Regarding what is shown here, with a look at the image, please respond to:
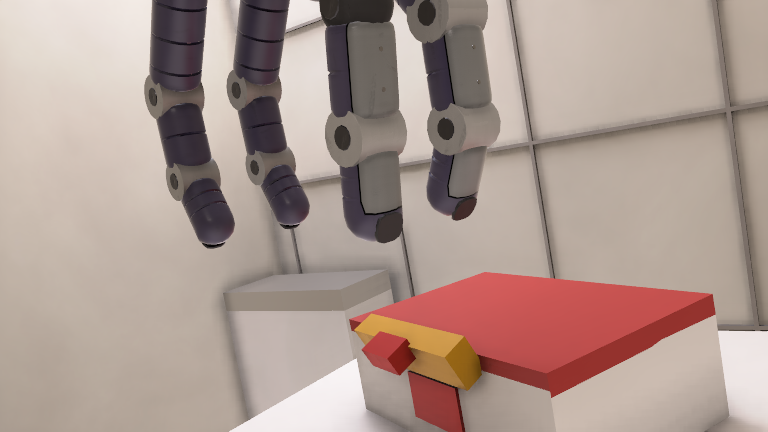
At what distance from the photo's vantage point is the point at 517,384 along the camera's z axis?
1.039 feet

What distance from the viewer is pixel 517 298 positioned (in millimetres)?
433

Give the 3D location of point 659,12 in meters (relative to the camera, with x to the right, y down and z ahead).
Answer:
(0.404, -0.299, 0.943)

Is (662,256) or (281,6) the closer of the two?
(281,6)

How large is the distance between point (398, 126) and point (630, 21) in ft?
2.700

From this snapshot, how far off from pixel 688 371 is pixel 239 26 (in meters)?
0.341

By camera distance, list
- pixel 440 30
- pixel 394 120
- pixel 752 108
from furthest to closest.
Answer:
pixel 752 108
pixel 440 30
pixel 394 120

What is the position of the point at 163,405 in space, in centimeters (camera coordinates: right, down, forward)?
(-42.1, 36.2, 122.8)

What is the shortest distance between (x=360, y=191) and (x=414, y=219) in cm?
99.1

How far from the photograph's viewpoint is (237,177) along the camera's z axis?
4.671ft

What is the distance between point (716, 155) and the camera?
93.3cm

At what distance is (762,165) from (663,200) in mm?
141

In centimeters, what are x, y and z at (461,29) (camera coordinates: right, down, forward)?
(3.6, -8.6, 29.7)

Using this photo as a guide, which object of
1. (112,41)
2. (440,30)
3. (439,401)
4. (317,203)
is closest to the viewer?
(440,30)

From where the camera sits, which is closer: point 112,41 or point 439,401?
point 439,401

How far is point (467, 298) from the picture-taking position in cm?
45.9

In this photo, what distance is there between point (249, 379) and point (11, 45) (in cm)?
77.2

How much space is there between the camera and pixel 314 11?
1315 millimetres

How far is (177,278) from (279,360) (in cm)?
26.1

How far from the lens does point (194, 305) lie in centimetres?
130.4

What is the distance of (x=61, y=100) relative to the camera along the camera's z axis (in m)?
1.124

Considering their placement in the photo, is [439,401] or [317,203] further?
[317,203]

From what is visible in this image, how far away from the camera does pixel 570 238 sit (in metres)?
1.083
